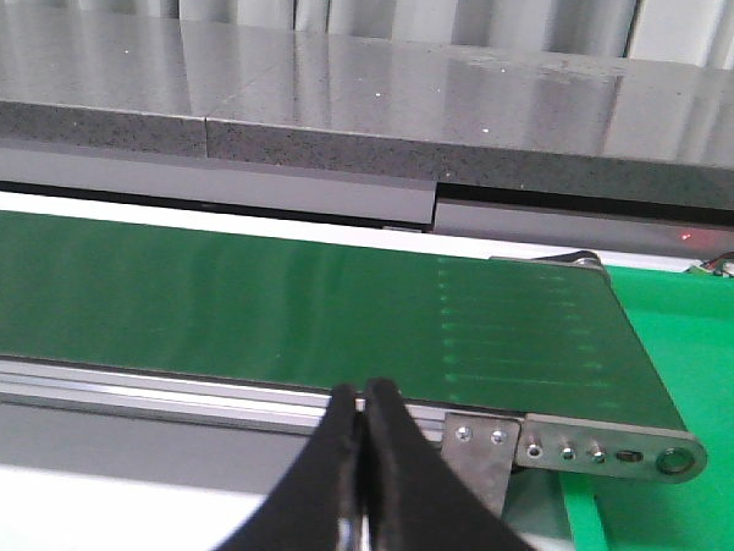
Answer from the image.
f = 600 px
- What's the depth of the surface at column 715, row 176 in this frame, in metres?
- I'd say 0.542 m.
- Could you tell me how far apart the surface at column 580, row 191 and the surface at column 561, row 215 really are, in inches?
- ~1.5 in
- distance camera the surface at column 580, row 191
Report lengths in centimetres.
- I'd estimate 55.7 cm.
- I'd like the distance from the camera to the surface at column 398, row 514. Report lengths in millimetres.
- Maybe 72 mm.
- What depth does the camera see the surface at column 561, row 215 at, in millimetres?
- About 589 mm.
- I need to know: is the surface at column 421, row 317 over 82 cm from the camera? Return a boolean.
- False
